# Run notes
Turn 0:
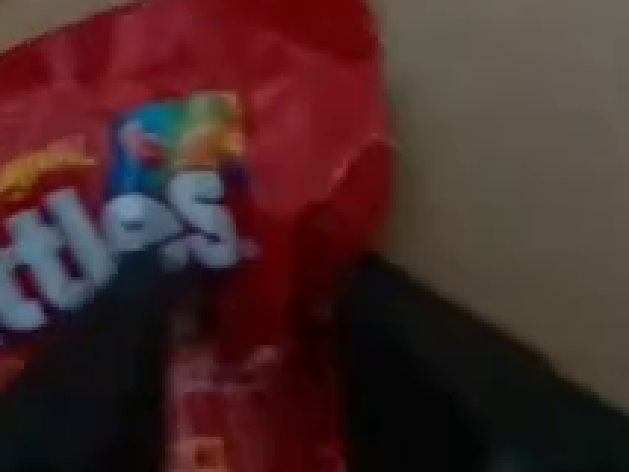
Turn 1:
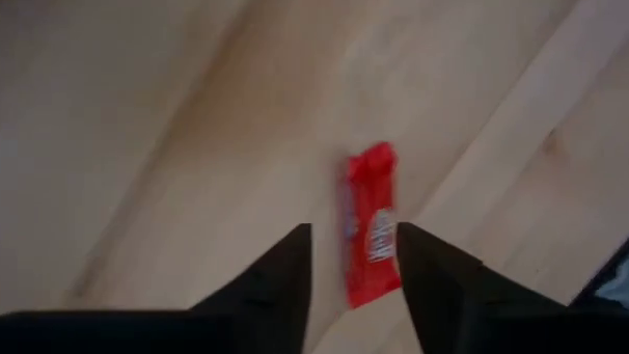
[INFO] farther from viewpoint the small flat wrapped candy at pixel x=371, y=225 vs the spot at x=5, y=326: The small flat wrapped candy at pixel x=371, y=225.
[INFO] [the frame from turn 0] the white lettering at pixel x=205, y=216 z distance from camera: 9.4 centimeters.
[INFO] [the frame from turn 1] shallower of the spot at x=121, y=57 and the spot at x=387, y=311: The spot at x=121, y=57.
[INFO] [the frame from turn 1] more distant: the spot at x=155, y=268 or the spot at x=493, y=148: The spot at x=493, y=148.
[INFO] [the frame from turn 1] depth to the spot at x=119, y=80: 13.3 centimeters.
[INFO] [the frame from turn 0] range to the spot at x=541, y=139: 9.9 centimeters.
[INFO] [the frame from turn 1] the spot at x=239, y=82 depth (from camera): 14.6 centimeters.
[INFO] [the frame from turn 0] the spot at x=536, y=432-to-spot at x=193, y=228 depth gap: 2.5 centimeters.
